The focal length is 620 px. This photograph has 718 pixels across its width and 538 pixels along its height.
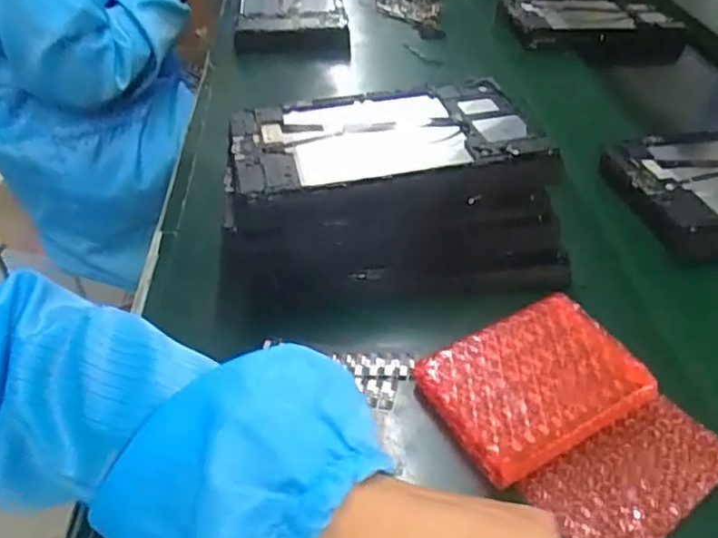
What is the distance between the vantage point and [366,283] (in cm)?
46.5

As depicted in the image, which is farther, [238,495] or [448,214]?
[448,214]

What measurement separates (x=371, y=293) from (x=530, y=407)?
15.4 centimetres

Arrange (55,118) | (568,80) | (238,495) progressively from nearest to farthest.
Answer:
(238,495) < (55,118) < (568,80)

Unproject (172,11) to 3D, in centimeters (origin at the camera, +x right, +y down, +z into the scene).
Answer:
(-24.4, -33.8, 82.5)

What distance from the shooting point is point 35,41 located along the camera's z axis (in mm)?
726

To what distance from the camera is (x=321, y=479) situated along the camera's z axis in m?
0.228

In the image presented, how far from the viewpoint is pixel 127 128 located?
2.805ft

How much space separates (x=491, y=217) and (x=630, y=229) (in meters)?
0.190

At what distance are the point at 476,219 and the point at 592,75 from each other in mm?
575

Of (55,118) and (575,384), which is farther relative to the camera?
(55,118)

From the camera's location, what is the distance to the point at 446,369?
37.7 cm

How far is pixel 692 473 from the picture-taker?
343mm

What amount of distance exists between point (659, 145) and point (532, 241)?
23.0 centimetres

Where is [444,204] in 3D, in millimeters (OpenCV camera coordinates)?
(61, -46, 438)

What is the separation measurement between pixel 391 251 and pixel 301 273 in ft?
0.226

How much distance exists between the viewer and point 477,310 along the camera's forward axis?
0.471 metres

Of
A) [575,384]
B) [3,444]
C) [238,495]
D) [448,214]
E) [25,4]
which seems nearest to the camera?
[238,495]

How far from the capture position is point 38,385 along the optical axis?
282 millimetres

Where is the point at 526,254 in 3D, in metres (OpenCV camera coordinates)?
(0.128, -0.011, 0.469)

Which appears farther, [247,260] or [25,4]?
[25,4]

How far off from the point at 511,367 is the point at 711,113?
71.3cm

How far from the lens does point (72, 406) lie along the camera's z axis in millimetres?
280
